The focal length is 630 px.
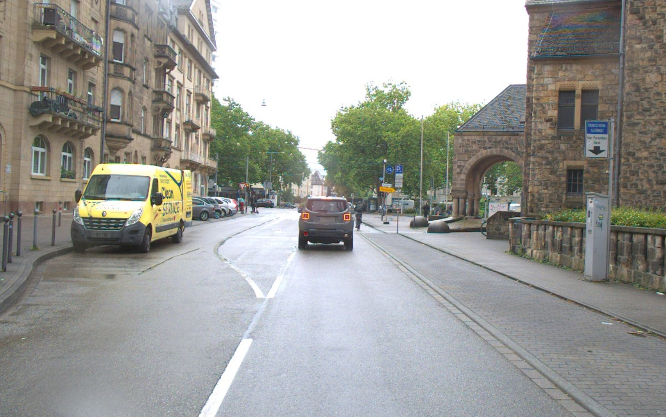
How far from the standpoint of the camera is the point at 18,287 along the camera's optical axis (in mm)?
9943

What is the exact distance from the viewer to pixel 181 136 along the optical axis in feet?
204

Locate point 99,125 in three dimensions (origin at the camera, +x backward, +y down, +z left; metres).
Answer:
(-35.23, -4.41, 12.97)

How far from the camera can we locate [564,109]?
2362cm

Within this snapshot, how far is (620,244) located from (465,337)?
284 inches

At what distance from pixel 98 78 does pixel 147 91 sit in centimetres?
1100

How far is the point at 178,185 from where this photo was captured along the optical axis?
70.9 feet

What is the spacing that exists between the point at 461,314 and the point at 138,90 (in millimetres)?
42780

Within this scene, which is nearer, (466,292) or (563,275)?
(466,292)

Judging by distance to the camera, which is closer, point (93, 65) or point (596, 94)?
point (596, 94)

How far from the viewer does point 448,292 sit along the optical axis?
10.9 metres

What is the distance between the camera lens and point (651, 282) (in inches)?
461

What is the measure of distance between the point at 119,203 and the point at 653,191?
1641 cm

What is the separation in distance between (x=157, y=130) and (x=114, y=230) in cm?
3812

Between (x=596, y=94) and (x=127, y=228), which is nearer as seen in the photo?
(x=127, y=228)

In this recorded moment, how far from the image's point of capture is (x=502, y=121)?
47.1 m

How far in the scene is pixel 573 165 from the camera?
23.3 meters

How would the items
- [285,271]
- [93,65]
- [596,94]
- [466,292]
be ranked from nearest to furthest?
1. [466,292]
2. [285,271]
3. [596,94]
4. [93,65]

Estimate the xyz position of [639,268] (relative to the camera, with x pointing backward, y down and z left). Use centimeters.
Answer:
(-1213, 110, -594)

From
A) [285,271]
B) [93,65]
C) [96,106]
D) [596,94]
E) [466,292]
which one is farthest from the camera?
[96,106]

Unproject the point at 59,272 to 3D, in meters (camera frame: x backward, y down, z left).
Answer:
(-12.44, 1.19, 5.34)

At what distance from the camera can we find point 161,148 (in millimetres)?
51313

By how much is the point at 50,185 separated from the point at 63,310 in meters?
25.2
